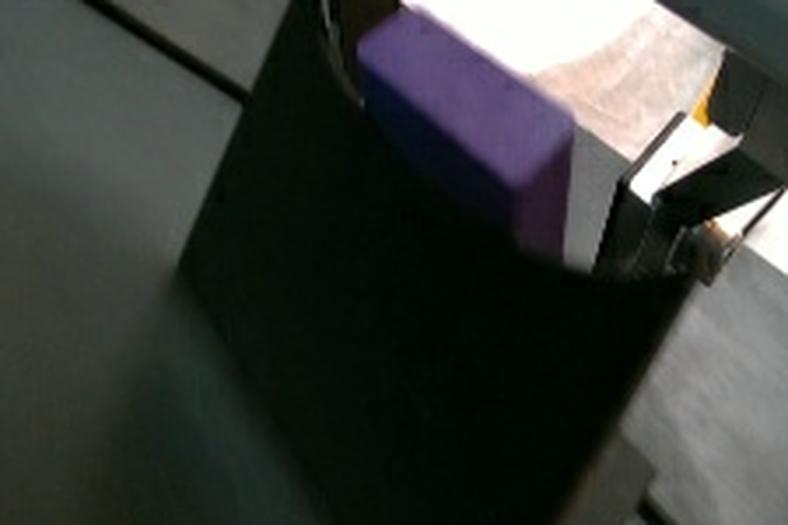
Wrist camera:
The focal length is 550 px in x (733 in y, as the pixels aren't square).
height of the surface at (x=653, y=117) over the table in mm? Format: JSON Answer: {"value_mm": 199}
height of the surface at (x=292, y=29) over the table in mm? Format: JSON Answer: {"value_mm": 60}
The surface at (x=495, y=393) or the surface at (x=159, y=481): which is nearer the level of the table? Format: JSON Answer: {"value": "surface at (x=159, y=481)"}
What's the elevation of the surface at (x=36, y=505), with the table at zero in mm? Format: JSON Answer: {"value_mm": 0}
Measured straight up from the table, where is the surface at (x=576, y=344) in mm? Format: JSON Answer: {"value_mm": 53}
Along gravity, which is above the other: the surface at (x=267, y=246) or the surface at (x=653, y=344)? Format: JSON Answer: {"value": "surface at (x=653, y=344)"}
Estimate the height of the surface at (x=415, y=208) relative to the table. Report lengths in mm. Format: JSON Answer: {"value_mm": 51}
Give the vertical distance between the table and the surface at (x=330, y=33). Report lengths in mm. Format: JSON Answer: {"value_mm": 65}
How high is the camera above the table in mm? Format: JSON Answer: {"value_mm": 61}
